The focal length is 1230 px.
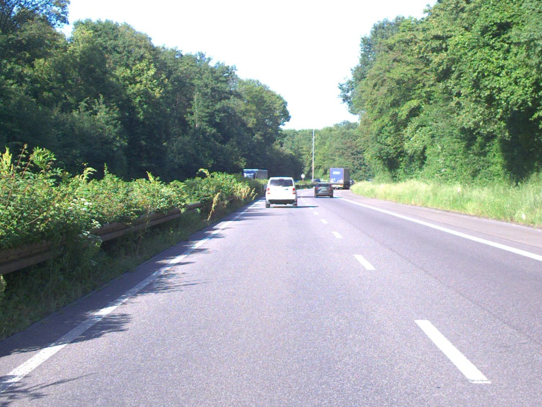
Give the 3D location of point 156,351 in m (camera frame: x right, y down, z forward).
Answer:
(-1.00, 1.28, 10.80)

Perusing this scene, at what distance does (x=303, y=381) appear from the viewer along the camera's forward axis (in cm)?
923

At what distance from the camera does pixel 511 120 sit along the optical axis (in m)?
59.4

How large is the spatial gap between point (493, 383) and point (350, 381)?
1070mm

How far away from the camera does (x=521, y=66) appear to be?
169ft

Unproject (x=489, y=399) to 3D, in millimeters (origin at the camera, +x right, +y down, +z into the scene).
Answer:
(1517, 1350, 8523)

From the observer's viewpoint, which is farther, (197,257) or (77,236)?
(197,257)

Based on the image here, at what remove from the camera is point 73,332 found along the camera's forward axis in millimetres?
12110

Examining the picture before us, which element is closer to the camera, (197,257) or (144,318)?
(144,318)

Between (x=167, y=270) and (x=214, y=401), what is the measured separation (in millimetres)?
11752

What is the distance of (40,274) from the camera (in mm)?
14911

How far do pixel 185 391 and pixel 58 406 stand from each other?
40.2 inches

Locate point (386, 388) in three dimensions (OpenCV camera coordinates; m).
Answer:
(0.84, 1.33, 8.96)

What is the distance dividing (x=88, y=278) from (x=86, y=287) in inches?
31.4

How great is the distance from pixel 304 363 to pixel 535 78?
41.8 m

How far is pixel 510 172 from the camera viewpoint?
69.3 metres

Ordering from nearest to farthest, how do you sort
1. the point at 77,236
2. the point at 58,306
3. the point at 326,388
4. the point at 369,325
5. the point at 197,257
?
the point at 326,388 → the point at 369,325 → the point at 58,306 → the point at 77,236 → the point at 197,257

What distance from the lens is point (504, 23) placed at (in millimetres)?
51580

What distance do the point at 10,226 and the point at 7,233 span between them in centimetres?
51

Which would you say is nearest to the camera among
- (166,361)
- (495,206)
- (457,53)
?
(166,361)

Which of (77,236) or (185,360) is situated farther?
(77,236)

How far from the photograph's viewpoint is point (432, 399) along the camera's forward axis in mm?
8512

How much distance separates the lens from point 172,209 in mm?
29916
